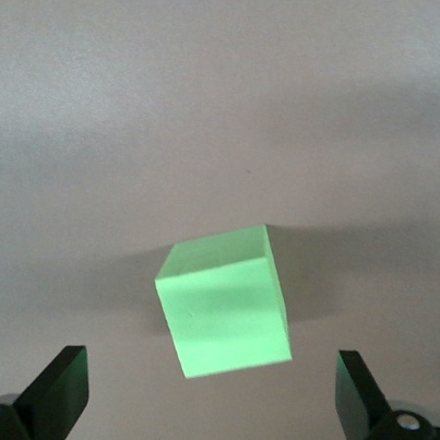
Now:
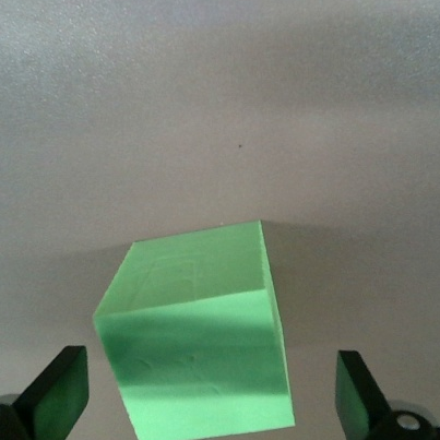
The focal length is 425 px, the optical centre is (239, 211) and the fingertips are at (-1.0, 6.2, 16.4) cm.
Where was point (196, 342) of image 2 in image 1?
[222, 297]
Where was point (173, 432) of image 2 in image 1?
[207, 365]
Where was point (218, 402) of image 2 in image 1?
[238, 341]
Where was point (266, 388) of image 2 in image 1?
[270, 329]
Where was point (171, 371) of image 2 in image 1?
[206, 319]
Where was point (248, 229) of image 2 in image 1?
[256, 228]
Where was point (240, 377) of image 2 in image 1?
[252, 322]
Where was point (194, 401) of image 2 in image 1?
[222, 341]
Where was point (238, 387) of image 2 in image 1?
[251, 329]
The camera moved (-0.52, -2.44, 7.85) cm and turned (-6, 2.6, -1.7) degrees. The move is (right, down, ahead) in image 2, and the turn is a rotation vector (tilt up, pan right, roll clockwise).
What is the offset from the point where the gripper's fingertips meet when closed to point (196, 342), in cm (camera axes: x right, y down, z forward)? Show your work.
Match in image 1: (222, 297)
Lens distortion: small
Without the rotation = (222, 297) rotated by (6, -2.6, 1.7) degrees = (201, 251)
Shift in y = 251 - 342 = -91 px
Pixels from centre = 251 - 211 = 40 px
Depth = (focal length * move down - pixels from centre * move ahead) / shift = (425 * (-2.44) - 40 * 7.85) / (-91) = (-1037 - 314) / (-91) = -1351 / (-91) = 14.8 cm
Right of the camera = (x - centre x) * depth / focal length = (196 - 239) * 14.8 / 425 = -1.5 cm
Down from the camera = (y - centre y) * depth / focal length = (342 - 211) * 14.8 / 425 = 4.6 cm
From the fingertips = (right, down, depth) - fingertips = (-1.5, 4.6, 14.8) - (-1.0, 6.2, 16.4) = (-0.5, -1.6, -1.6) cm
Is that point where the fingertips would close? maybe
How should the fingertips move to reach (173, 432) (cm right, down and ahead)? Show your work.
Match in image 1: (207, 365)
Lens distortion: small
Without the rotation = (207, 365) rotated by (6, -2.6, 1.7) degrees = (185, 316)
Shift in y = 316 - 432 = -116 px
Pixels from centre = 316 - 211 = 105 px
Depth = (focal length * move down - pixels from centre * move ahead) / shift = (425 * (-2.44) - 105 * 7.85) / (-116) = (-1037 - 824.25) / (-116) = -1861.25 / (-116) = 16.0 cm
Right of the camera = (x - centre x) * depth / focal length = (173 - 239) * 16.0 / 425 = -2.5 cm
Down from the camera = (y - centre y) * depth / focal length = (432 - 211) * 16.0 / 425 = 8.3 cm
From the fingertips = (right, down, depth) - fingertips = (-2.5, 8.3, 16.0) - (-1.0, 6.2, 16.4) = (-1.5, 2.1, -0.4) cm
Is that point where the fingertips would close? no
